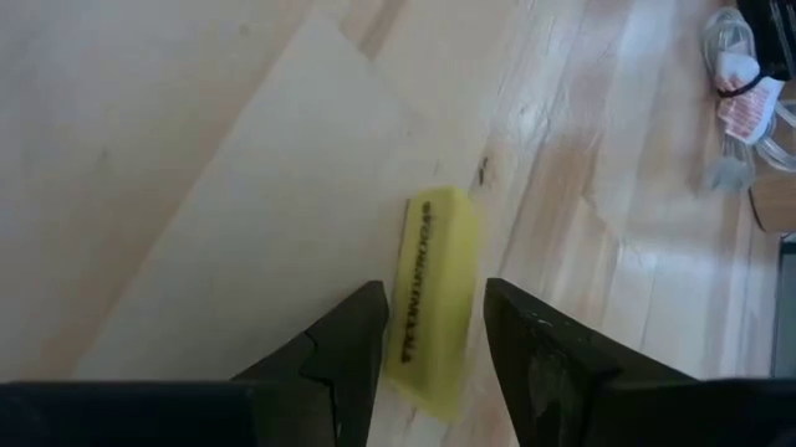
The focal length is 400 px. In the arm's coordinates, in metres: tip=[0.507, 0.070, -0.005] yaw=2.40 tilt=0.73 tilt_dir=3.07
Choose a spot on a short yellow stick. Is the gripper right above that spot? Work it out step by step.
Short yellow stick: at (432, 299)
Going straight down, the gripper lands at: (438, 297)
Gap right in the picture ~ -0.004 m
Gap up in the picture ~ -0.001 m
Picture right, in the arm's axes = (cos(yaw), sin(yaw)) = (cos(2.40), sin(2.40)) = (-0.737, 0.675)
Picture up, in the arm's axes = (-sin(yaw), cos(yaw)) = (-0.675, -0.737)
Move = gap right * picture right + gap up * picture up = -0.004 * (-0.737, 0.675) + (-0.001) * (-0.675, -0.737) = (0.004, -0.002) m
Target = tip + move = (0.507, 0.070) + (0.004, -0.002) = (0.511, 0.068) m
Distance to move = sqrt(0.004**2 + (-0.002)**2) = 0.004 m
Lined up (within 0.02 m)? 0.004 < 0.02, so yes
